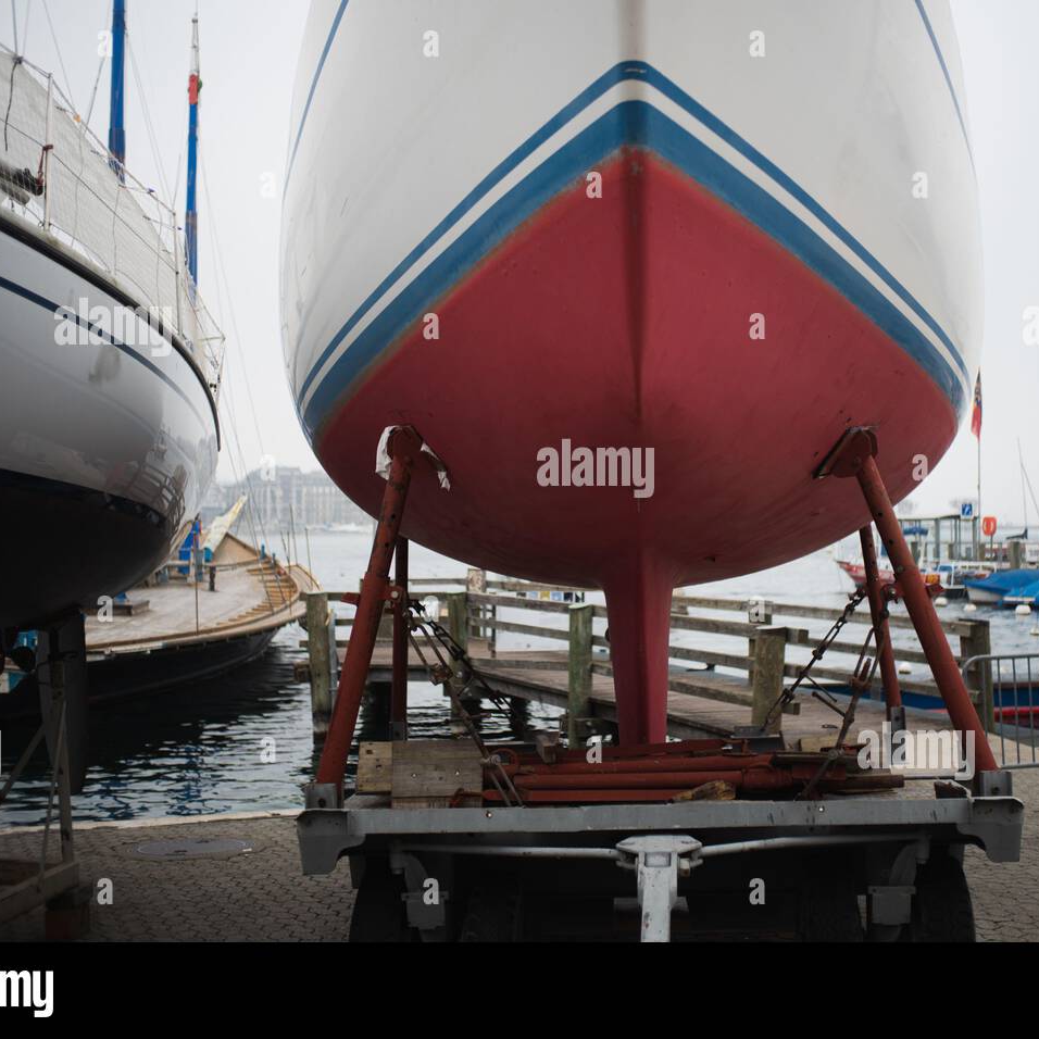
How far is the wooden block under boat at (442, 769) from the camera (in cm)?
325.2
